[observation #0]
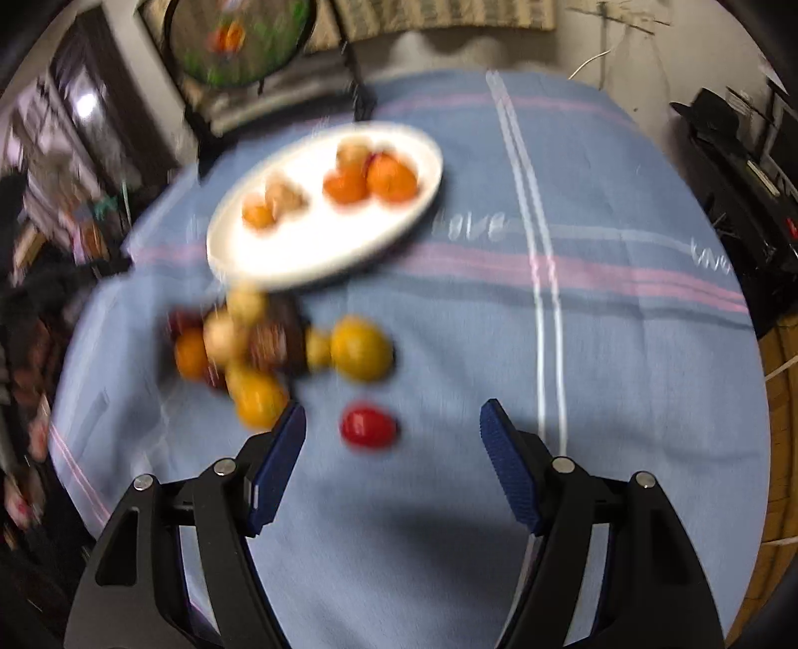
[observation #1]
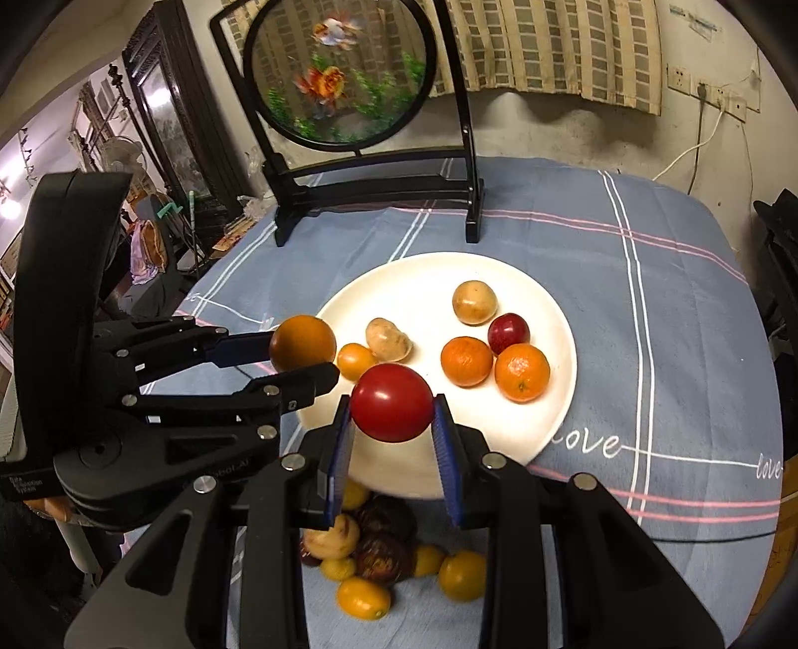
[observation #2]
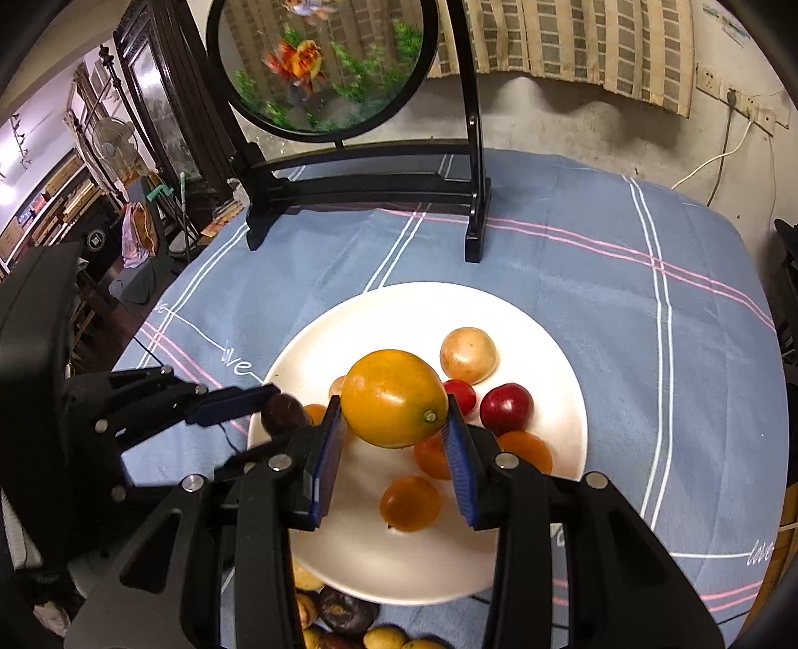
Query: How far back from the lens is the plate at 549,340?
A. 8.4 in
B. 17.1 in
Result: A. 8.4 in
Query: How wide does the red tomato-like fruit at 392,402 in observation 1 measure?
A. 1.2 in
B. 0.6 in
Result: A. 1.2 in
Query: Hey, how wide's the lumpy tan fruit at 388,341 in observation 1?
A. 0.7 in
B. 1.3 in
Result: B. 1.3 in
